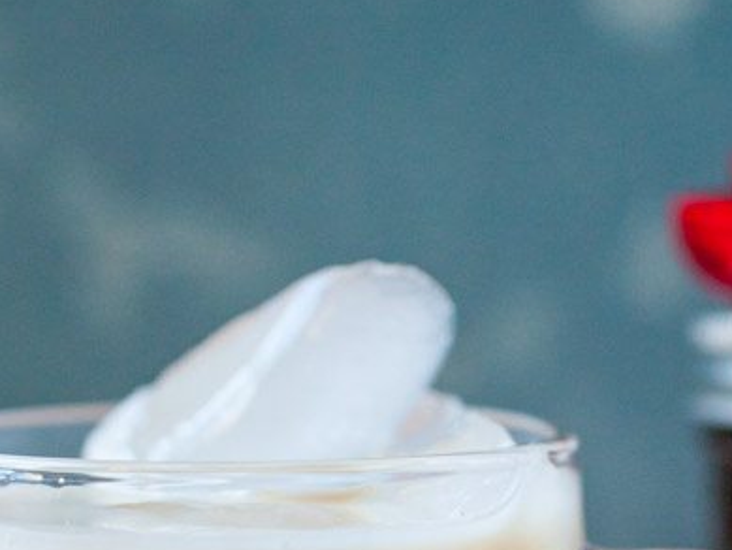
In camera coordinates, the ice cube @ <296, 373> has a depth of 37.7 centimetres.
